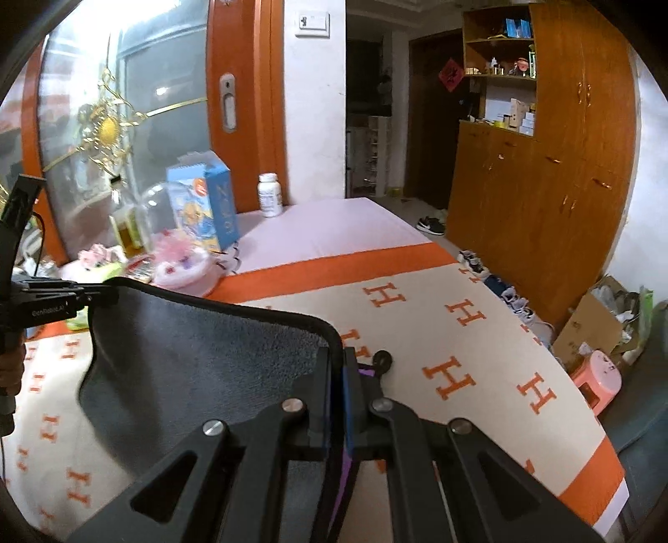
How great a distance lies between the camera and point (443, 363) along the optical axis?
0.837ft

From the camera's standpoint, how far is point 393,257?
0.432 metres

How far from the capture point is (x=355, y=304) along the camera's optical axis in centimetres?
33.7

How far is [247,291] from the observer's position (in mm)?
358

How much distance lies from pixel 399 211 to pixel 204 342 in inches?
110.88

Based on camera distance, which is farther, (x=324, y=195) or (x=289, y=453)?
(x=324, y=195)

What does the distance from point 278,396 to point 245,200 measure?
61.1 centimetres

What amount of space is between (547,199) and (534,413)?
154.3cm

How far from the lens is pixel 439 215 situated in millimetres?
2517

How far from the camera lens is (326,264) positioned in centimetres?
41.4

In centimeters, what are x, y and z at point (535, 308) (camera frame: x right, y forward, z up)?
(132.8, 130.4, -13.8)

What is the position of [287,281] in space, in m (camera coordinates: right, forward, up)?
(-0.071, 0.378, 0.009)

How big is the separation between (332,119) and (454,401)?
0.662m

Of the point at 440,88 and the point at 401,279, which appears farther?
the point at 440,88

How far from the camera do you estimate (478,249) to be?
1750 mm

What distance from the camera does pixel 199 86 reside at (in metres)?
0.422

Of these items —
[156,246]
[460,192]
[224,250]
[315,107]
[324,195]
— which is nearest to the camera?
[156,246]
